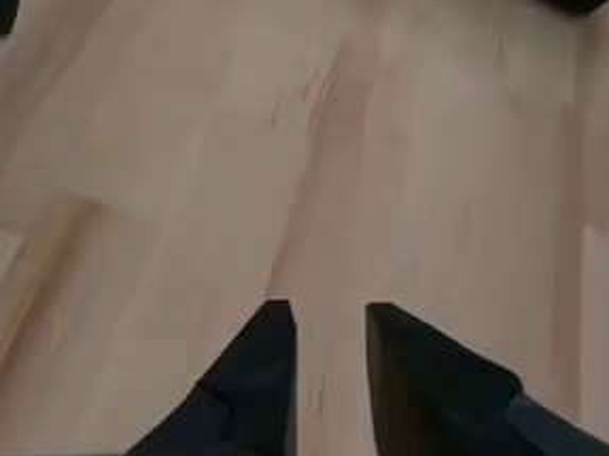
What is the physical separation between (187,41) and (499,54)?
0.172 m

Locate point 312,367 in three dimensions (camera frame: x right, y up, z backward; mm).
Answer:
(3, -53, -262)

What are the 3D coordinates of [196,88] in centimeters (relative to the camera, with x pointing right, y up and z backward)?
(-4.9, 6.3, -31.0)

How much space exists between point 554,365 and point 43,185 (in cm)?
22.3

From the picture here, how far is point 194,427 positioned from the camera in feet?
0.215

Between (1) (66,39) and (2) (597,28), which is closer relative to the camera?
(1) (66,39)

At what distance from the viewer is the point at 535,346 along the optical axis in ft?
0.969

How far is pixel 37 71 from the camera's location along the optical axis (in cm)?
29.1

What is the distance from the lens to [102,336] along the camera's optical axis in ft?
0.806

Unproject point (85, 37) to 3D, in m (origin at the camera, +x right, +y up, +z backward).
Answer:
(-0.098, 0.086, -0.306)

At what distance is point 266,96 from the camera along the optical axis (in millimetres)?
319

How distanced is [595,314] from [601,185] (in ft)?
0.251

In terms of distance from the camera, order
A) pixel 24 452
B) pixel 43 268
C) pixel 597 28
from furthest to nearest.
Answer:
pixel 597 28
pixel 43 268
pixel 24 452

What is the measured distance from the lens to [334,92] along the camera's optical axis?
332mm

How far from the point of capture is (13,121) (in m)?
0.276

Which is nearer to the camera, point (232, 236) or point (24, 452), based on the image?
point (24, 452)

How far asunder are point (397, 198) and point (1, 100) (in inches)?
6.88

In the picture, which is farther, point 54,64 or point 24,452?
point 54,64

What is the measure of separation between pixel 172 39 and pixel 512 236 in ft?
0.600

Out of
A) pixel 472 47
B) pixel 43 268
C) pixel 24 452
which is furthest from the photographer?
pixel 472 47

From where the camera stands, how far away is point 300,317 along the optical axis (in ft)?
0.889

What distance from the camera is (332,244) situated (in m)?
0.291

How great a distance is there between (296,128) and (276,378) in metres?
0.246
